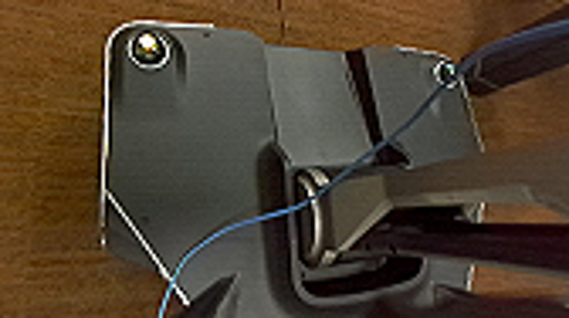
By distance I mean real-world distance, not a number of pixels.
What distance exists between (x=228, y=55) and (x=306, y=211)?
0.28 meters

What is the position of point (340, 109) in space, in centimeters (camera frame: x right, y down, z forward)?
(10.5, -9.3, 57.7)

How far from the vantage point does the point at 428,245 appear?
0.28 m

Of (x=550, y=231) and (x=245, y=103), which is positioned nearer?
(x=550, y=231)

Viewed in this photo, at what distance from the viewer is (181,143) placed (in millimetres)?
429

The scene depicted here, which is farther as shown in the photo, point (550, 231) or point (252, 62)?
point (252, 62)

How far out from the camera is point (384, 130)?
550 millimetres

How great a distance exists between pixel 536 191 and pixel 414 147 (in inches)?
15.16

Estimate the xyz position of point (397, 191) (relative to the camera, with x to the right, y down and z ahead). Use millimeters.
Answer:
(106, 30, 287)

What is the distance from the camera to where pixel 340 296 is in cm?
40.1

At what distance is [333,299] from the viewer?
395mm

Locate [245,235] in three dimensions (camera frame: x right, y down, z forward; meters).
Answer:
(-0.052, 0.102, 0.411)

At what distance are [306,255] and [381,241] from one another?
0.10m

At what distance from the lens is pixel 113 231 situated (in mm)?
384

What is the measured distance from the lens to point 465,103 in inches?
25.82

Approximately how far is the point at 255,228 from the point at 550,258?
305mm

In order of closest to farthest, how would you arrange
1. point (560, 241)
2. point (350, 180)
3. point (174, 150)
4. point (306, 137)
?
1. point (560, 241)
2. point (350, 180)
3. point (174, 150)
4. point (306, 137)

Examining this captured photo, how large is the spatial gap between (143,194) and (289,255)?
20.5 centimetres

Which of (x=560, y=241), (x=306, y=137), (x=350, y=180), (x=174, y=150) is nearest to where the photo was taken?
(x=560, y=241)

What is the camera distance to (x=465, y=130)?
634 millimetres

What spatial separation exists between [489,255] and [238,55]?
42.6cm

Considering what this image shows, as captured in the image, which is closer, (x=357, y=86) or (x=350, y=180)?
(x=350, y=180)

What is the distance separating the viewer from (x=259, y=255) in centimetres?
40.9
